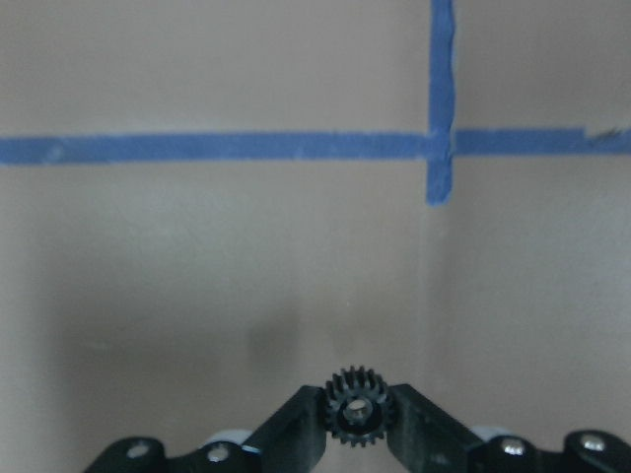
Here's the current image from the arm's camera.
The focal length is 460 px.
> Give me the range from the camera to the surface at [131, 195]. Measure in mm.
184 mm.
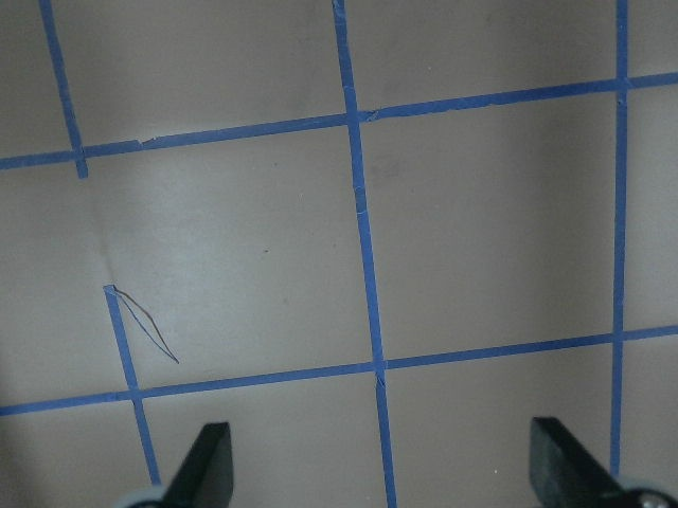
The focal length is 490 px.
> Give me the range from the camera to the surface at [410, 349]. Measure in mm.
488 mm.
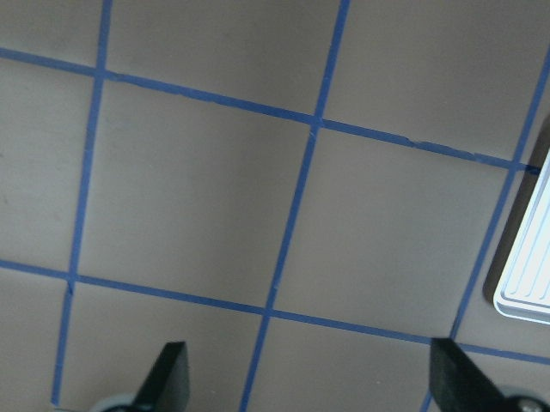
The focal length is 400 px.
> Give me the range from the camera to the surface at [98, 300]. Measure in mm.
485 mm.
